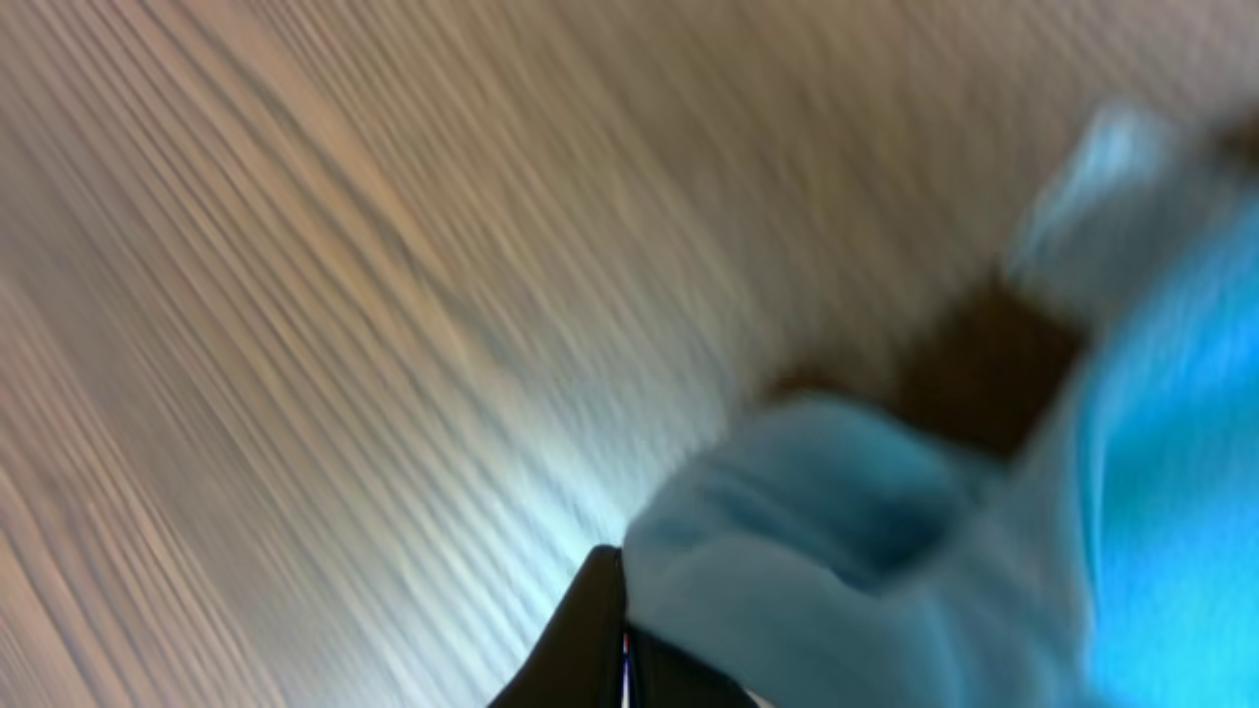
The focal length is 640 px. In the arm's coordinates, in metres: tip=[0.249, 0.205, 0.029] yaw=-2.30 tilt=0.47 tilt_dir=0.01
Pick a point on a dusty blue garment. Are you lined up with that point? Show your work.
Dusty blue garment: pixel (872, 573)
Spot straight below the gripper: (681, 509)
Offset right in the picture ≈ 0.036 m
Offset up in the picture ≈ -0.008 m
Picture right, in the arm's axes = (cos(yaw), sin(yaw)) = (cos(-2.30), sin(-2.30)) = (-0.666, -0.746)
Picture up, in the arm's axes = (-sin(yaw), cos(yaw)) = (0.746, -0.666)
Move = offset right × picture right + offset up × picture up = 0.036 × (-0.666, -0.746) + (-0.008) × (0.746, -0.666) = (-0.030, -0.022) m
New position = tip + move = (0.249, 0.205) + (-0.030, -0.022) = (0.219, 0.183) m
Distance to move = √((-0.030)² + (-0.022)²) = 0.037 m
Lined up (within 0.02 m)? 0.037 ≥ 0.02, so no
